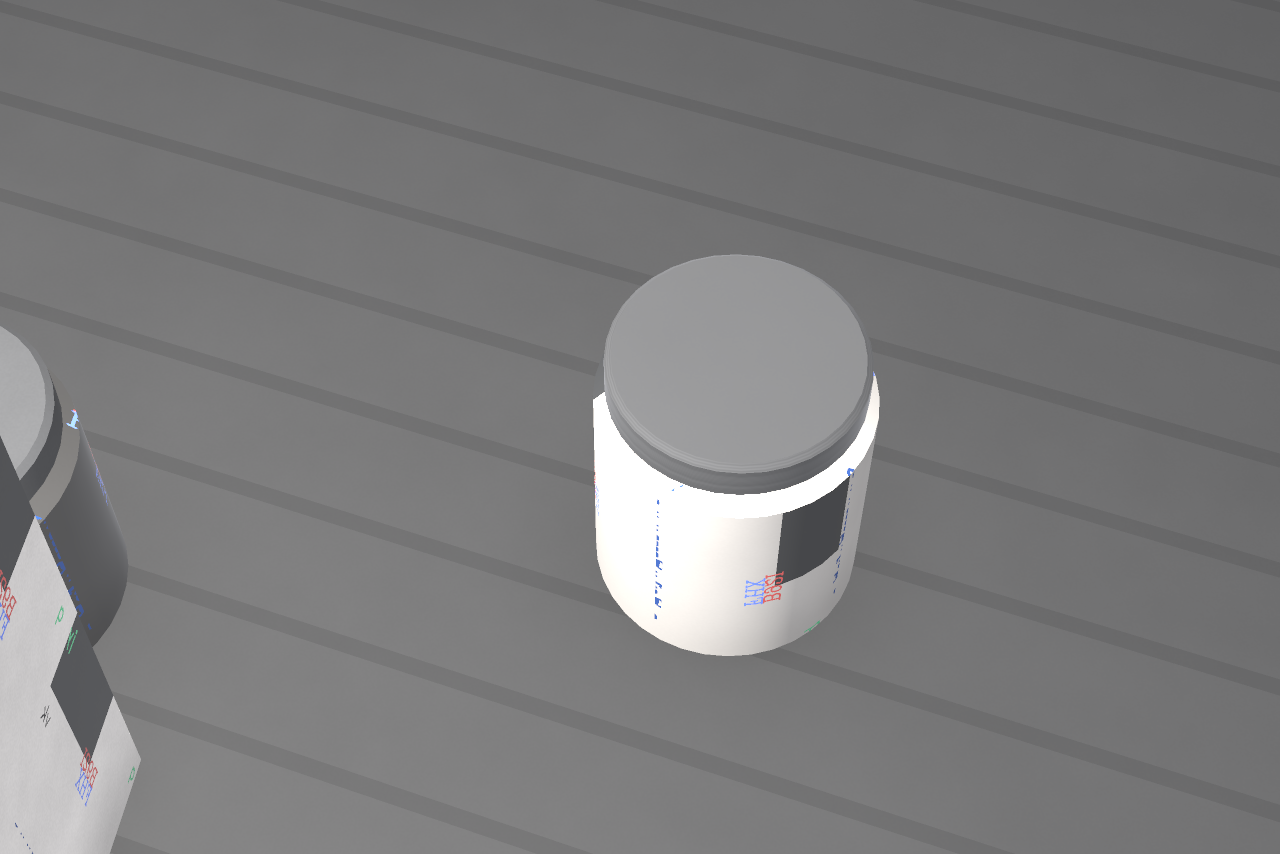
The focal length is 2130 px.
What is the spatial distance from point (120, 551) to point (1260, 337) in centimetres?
39.2

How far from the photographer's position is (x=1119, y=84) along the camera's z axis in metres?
0.809

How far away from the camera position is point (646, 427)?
1.933 ft

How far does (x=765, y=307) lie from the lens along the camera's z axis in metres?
0.613

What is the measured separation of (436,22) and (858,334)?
29.0 cm

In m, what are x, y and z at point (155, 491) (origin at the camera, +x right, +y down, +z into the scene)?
(-0.160, 0.021, 0.704)

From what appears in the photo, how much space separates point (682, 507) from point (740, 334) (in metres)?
0.053

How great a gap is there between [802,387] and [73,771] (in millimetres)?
228

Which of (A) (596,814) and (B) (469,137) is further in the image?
(B) (469,137)

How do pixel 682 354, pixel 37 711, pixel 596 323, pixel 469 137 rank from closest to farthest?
pixel 37 711, pixel 682 354, pixel 596 323, pixel 469 137

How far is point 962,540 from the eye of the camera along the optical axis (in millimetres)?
695

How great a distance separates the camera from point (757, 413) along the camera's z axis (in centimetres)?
59.2

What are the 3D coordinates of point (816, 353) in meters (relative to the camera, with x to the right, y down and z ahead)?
(0.050, -0.021, 0.604)

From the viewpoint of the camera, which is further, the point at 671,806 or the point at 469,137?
the point at 469,137

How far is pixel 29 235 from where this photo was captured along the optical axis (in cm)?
76.5

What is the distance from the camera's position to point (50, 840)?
1.897 ft

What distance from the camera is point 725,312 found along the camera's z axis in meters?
0.612
